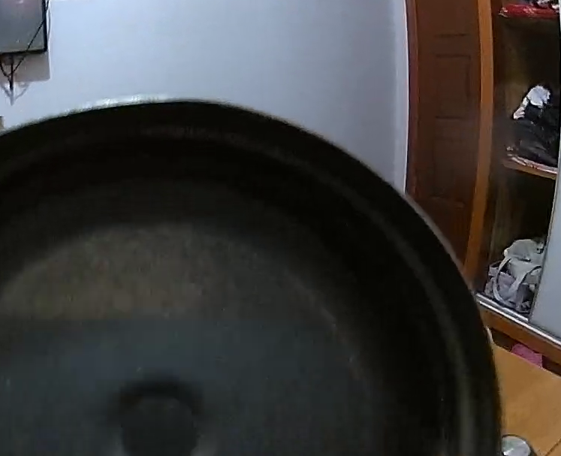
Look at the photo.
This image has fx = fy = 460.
What's the depth of the spot at pixel 430,116 in this frame? Don't use digits.
Eight feet
What's the depth of the spot at pixel 19,71 in this frame? Don't use digits.
Five feet
What's the depth of the wardrobe located at 523,46 in this frame? Don't use digits.
Five feet
What's the depth of the spot at pixel 444,154 in this frame? Don't use digits.
Eight feet
What's the depth of the spot at pixel 41,113 in this frame? Don't use digits.
Five feet
